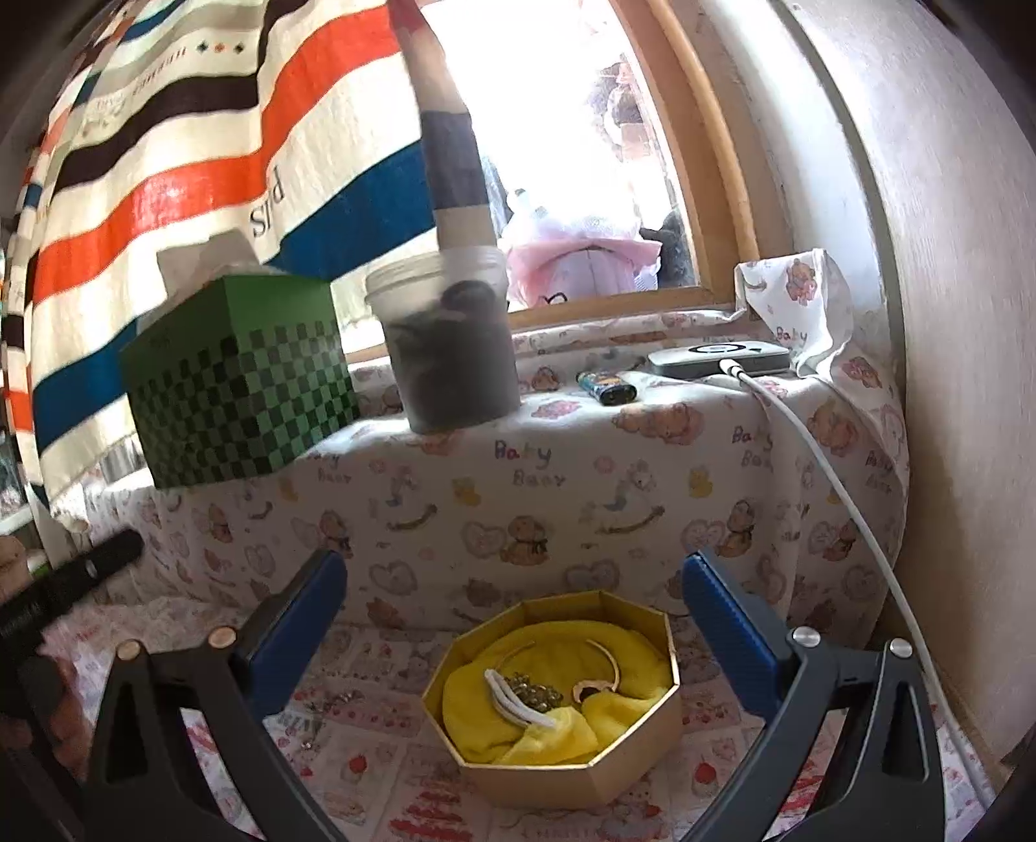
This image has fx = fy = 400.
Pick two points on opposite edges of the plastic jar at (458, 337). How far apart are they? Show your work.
True size ≈ 7.5 cm
Endpoints: (389, 352), (508, 327)
Size in the image = √((508 - 389)² + (352 - 327)²) = 122 px
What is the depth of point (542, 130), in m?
0.346
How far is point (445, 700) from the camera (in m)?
0.166
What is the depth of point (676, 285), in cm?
34.8
